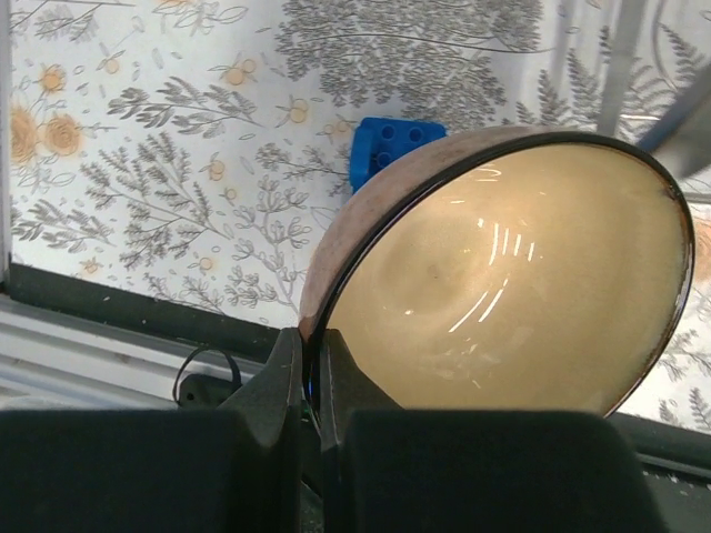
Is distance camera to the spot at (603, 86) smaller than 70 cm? yes
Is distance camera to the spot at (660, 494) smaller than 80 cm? yes
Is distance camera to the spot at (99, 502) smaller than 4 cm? yes
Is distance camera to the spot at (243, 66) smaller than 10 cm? no
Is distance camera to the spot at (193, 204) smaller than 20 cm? no
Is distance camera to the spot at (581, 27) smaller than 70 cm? yes
